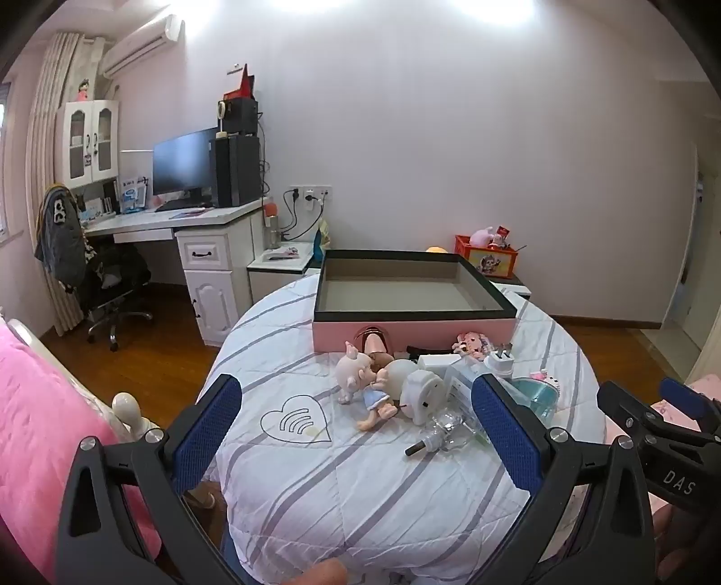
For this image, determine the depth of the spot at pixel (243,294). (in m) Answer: Roughly 1.332 metres
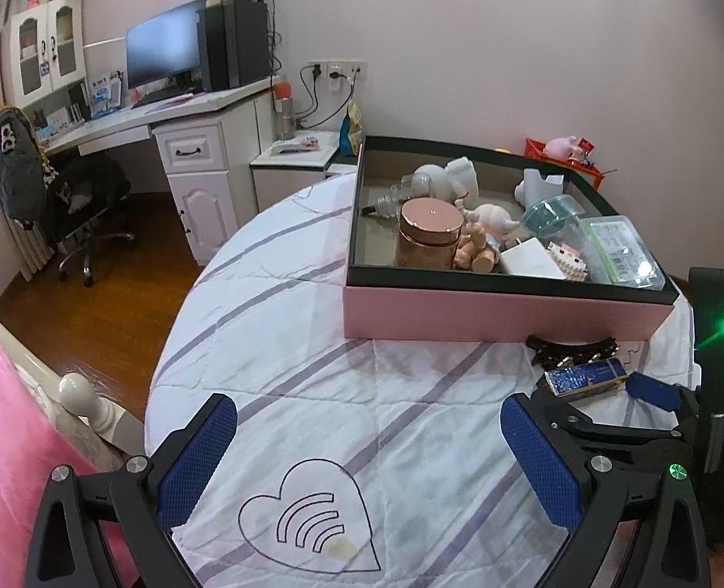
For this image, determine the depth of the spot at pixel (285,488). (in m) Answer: Roughly 0.133 metres
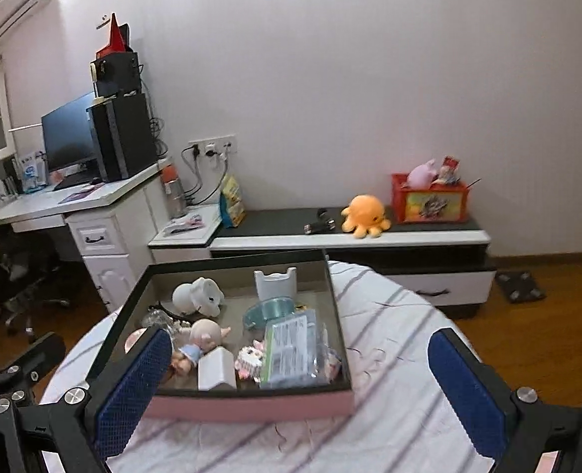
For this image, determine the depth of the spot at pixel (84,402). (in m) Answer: Roughly 0.060 metres
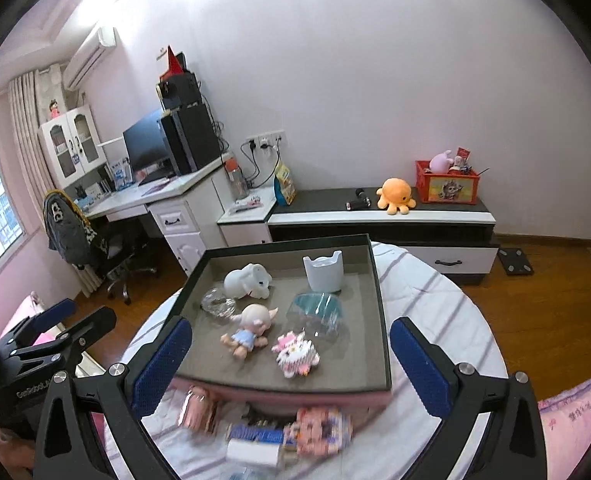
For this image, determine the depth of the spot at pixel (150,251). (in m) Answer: Roughly 2.091 metres
